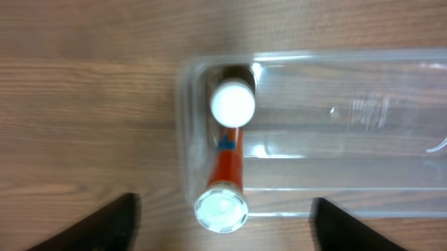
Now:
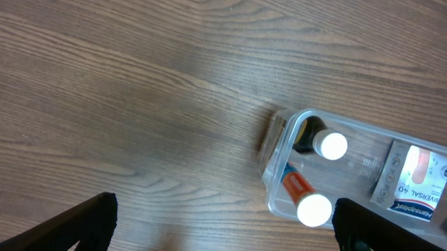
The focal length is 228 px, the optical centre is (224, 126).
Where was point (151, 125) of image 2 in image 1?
[73, 132]
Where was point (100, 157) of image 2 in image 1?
[39, 180]
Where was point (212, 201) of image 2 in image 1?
[172, 199]
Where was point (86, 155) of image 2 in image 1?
[25, 181]
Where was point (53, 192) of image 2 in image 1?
[12, 225]
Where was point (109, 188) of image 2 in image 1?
[63, 209]
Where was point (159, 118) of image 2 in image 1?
[77, 122]
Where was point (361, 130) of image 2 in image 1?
[336, 64]
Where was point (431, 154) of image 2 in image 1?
out of view
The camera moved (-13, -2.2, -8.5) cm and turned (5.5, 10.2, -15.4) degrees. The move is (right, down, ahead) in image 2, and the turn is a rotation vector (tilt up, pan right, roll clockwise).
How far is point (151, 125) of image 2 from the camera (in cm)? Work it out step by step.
Same point in image 1: (73, 132)
Lens distortion: small
With the camera's turn undone = (73, 132) rotated by (-5.5, -10.2, 15.4) degrees = (8, 104)
Shift in x = 8 - 151 = -143 px
Pixels from centre = 8 - 224 = -216 px
Depth = (focal length × move right - pixels from centre × move ahead) / shift = (228 × (-13) - (-216) × (-8.5)) / (-143) = (-2964 - 1836) / (-143) = -4800 / (-143) = 33.6 cm
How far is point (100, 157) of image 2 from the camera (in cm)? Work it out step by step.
Same point in image 1: (39, 180)
Lens distortion: small
With the camera's turn undone = (39, 180) rotated by (-5.5, -10.2, 15.4) degrees = (-59, 147)
Shift in x = -59 - 100 = -159 px
Pixels from centre = -59 - 224 = -283 px
Depth = (focal length × move right - pixels from centre × move ahead) / shift = (228 × (-13) - (-283) × (-8.5)) / (-159) = (-2964 - 2405.5) / (-159) = -5369.5 / (-159) = 33.8 cm
